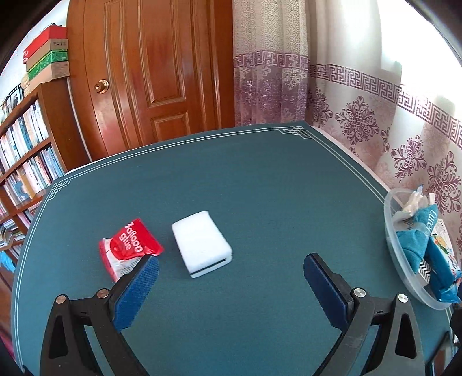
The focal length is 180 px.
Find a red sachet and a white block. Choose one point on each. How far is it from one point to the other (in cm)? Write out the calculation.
Red sachet: pixel (121, 252), depth: about 16.3 cm
White block: pixel (204, 250), depth: about 16.3 cm
Offset across the image: about 9.6 cm
Depth offset = 16.3 - 16.3 = 0.0 cm
Total distance = sqrt(offset across the image^2 + depth offset^2) = sqrt(9.6^2 + 0.0^2) = 9.6 cm
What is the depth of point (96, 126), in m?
0.651
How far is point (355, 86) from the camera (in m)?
0.294
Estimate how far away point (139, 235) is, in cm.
17.8
